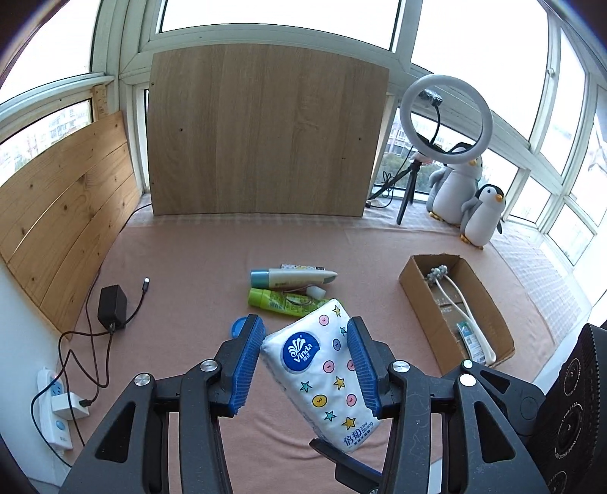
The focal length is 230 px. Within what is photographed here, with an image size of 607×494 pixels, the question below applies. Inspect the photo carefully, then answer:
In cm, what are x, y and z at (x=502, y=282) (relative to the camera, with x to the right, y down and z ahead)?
(59.5, 7.2, 51.5)

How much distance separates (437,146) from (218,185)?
1.928ft

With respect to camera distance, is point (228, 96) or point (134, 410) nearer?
point (134, 410)

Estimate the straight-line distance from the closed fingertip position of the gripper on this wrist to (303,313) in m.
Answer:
0.24

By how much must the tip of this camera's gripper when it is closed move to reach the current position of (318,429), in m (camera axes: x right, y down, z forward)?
(0.008, 0.058, -0.028)

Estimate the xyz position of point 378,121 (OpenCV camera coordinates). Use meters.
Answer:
(0.179, -0.335, 0.477)

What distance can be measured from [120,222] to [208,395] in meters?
0.58

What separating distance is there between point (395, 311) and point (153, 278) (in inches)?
17.78

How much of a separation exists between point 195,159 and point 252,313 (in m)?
0.36

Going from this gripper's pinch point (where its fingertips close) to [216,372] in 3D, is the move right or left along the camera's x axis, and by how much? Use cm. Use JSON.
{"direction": "left", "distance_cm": 3.2}

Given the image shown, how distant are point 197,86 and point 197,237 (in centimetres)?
34.0

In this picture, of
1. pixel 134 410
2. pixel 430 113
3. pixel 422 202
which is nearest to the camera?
pixel 134 410

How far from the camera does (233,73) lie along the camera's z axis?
36.0 cm

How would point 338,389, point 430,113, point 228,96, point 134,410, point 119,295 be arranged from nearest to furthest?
point 134,410, point 338,389, point 119,295, point 228,96, point 430,113

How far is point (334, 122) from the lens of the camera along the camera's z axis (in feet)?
1.53

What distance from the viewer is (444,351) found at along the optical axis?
31.4cm

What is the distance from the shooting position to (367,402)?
77 millimetres

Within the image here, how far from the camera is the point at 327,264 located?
46.3cm

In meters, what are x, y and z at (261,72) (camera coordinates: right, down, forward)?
(-0.092, -0.393, 0.373)

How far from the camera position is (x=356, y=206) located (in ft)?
1.96

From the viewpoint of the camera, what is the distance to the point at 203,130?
419 mm

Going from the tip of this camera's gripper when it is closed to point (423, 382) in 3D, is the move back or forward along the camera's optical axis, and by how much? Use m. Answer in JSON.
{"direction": "back", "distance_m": 0.059}

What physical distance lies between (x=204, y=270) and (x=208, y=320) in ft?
0.35

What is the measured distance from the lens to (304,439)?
22.8cm

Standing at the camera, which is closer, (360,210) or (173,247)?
(173,247)

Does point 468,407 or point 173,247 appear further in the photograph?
point 173,247

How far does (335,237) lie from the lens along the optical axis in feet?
1.74
